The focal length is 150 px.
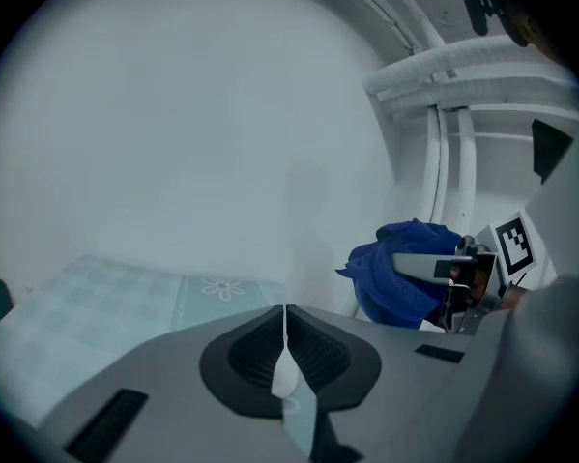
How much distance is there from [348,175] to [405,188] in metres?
0.588

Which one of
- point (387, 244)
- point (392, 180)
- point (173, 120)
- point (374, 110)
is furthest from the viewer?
point (392, 180)

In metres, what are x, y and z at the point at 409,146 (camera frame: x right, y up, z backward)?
(0.915, 0.651, -0.842)

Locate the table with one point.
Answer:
(102, 295)

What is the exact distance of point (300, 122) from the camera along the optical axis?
1.673ft

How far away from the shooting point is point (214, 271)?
1.553 feet

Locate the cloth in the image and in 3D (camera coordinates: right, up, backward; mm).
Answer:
(398,279), at (124, -54, -139)

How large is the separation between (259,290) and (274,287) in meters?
0.076

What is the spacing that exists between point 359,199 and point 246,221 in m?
0.595

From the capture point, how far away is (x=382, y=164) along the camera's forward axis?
0.793 metres

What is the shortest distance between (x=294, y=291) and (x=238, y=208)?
0.452 meters

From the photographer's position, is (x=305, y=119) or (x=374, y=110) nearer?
(x=305, y=119)

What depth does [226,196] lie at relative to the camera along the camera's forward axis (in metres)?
0.452

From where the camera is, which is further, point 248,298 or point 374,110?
point 374,110

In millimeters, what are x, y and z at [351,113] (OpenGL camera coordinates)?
(327, 620, -614)

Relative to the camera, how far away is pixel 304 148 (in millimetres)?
543

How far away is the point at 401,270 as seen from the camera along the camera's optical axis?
0.144 m

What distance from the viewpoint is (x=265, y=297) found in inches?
18.63

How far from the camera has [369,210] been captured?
0.803 m
